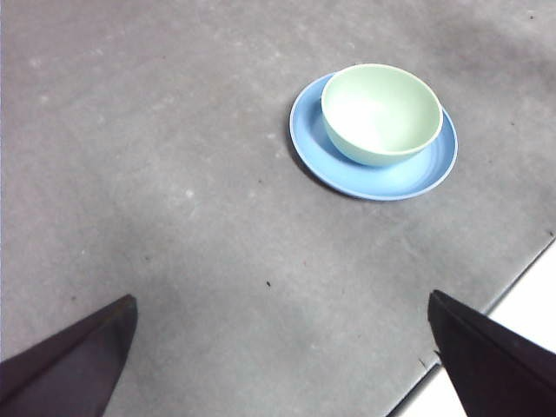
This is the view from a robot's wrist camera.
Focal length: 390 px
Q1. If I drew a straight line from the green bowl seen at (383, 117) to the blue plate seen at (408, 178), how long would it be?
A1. approximately 9.6 cm

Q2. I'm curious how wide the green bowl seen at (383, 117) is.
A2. approximately 13.6 cm

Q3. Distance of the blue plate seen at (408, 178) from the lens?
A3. approximately 46.3 cm

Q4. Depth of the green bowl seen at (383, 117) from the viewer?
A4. approximately 50.8 cm

